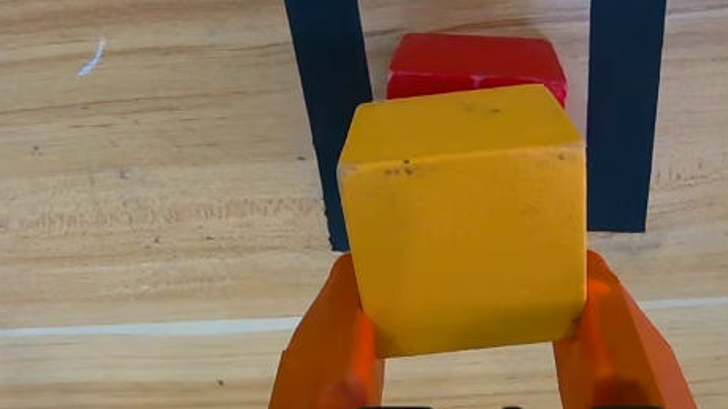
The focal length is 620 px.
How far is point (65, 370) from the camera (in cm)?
24.1
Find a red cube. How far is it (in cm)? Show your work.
Position in the image: (475, 65)
Edges: (390, 64), (563, 72)
Apparent size = √((563 − 390)² + (72 − 64)²) = 173 px
Physical size ≈ 3.9 cm
Depth = focal length × physical size ÷ apparent size = 620 × 3.9 ÷ 173 = 14.0 cm
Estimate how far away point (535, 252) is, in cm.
11.3
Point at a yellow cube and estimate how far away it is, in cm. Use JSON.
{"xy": [462, 216], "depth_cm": 10.9}
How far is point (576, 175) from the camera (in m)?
0.106
